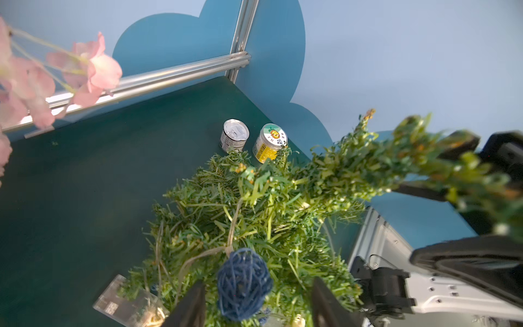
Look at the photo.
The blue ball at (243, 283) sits 1.0 cm from the gripper's fingertips.
